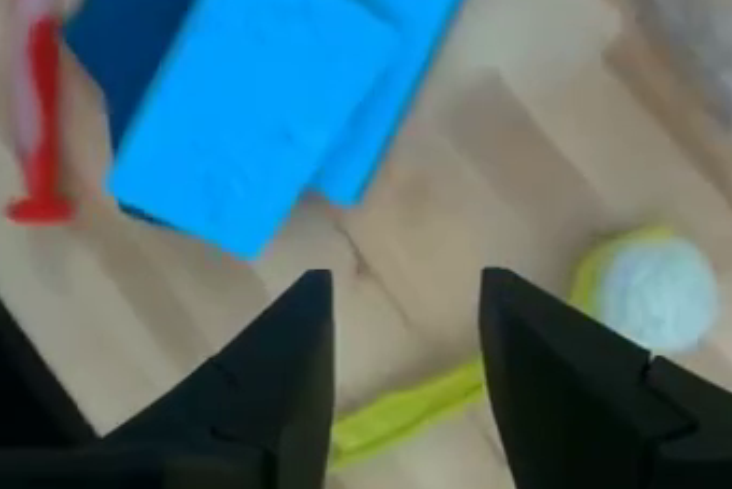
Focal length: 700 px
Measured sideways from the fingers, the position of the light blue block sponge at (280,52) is 3.6 centimetres left.
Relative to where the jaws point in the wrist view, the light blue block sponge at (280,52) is 1.8 centimetres up.
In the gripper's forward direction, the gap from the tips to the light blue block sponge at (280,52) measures 13.9 centimetres.
